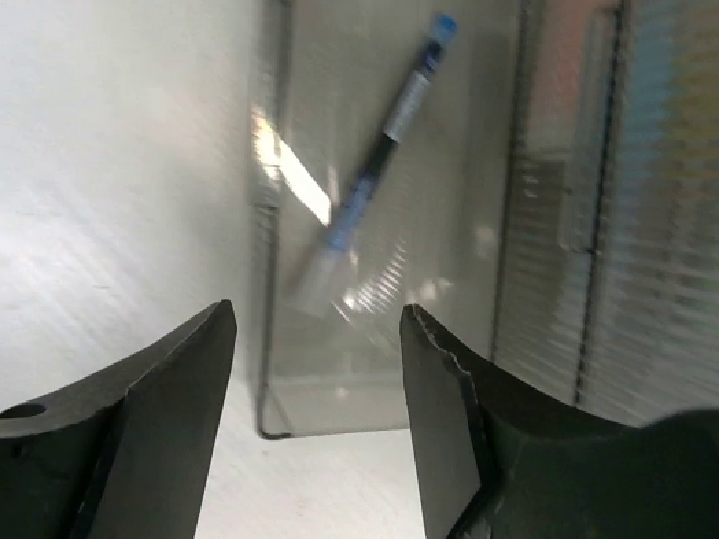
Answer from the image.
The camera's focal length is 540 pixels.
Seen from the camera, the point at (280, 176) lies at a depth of 23 cm.
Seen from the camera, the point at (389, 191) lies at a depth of 25 cm.
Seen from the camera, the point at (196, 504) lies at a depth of 12 cm.
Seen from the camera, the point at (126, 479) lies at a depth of 8 cm.
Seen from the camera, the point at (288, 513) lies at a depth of 26 cm.
